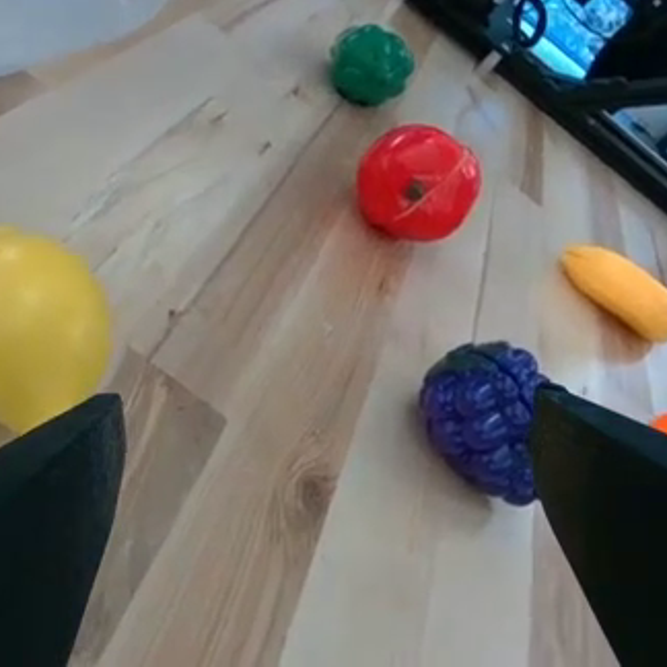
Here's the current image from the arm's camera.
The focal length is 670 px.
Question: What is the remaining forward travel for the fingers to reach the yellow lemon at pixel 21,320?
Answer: I'd say 0.05 m.

